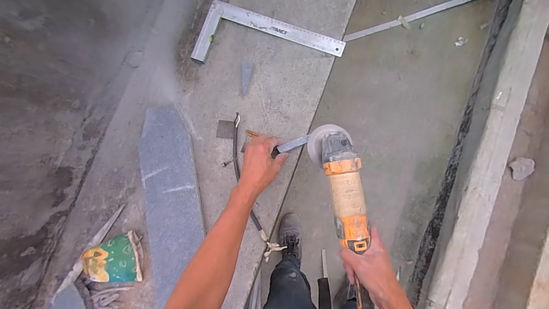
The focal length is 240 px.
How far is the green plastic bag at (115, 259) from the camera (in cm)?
56.5
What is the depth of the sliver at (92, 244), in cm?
57.9
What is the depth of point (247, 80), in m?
0.603
